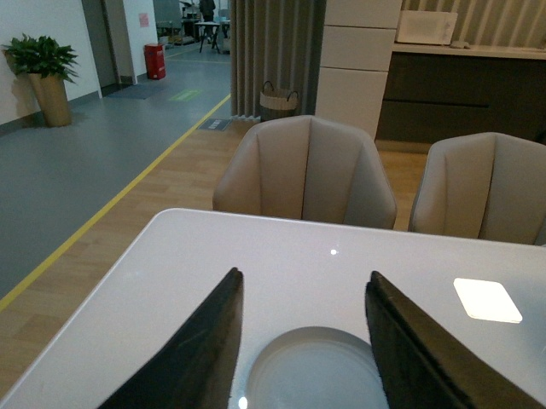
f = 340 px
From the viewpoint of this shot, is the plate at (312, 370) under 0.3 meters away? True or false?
false
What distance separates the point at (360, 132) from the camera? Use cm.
90 centimeters from the camera.
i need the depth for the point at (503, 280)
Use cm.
Around 64 centimeters.
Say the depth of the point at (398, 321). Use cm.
About 8 centimeters.
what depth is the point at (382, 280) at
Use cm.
Estimated at 9 centimeters.
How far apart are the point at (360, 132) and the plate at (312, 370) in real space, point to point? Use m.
0.64 meters
